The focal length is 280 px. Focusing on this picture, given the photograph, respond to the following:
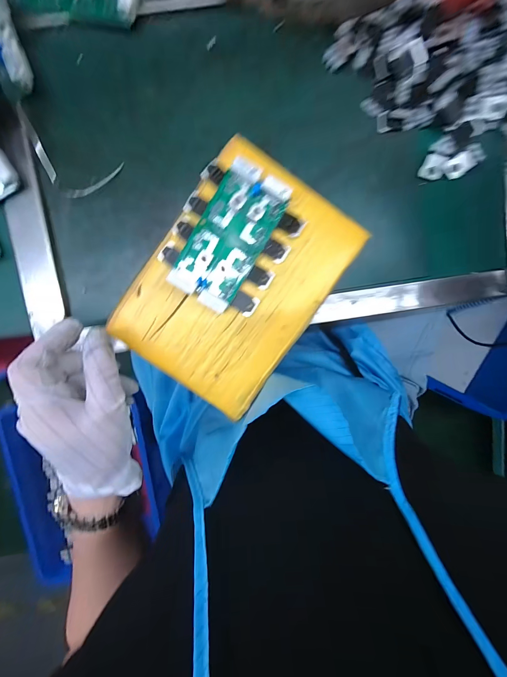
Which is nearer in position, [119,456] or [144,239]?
[119,456]

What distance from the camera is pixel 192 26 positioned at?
229mm

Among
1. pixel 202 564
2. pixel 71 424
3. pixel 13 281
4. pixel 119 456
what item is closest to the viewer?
pixel 202 564

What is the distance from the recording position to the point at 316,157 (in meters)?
0.24

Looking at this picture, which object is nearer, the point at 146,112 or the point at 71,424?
the point at 71,424

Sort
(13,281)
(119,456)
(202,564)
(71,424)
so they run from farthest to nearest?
(13,281)
(119,456)
(71,424)
(202,564)

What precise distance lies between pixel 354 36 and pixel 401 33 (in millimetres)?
36

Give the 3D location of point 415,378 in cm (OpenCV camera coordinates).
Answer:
(26.3, 6.5, 45.2)

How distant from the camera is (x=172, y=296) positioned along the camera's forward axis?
235 millimetres

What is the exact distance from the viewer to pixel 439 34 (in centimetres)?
21.4

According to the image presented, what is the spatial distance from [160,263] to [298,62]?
209 mm

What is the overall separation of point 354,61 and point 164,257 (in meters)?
0.23

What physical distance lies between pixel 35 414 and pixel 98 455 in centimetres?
5.2

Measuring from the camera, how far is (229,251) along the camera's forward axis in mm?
225

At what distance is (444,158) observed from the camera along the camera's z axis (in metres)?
0.24

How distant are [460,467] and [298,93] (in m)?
1.11

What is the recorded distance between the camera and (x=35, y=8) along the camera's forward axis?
0.22 m

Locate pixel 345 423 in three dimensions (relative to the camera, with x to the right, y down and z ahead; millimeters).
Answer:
(72, 67, 219)

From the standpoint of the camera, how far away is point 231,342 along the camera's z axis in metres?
0.24

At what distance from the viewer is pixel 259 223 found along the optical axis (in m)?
0.22

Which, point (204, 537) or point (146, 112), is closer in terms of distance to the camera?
point (204, 537)

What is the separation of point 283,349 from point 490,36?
0.29 meters

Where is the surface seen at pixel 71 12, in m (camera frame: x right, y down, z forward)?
(-0.144, -0.258, 0.221)
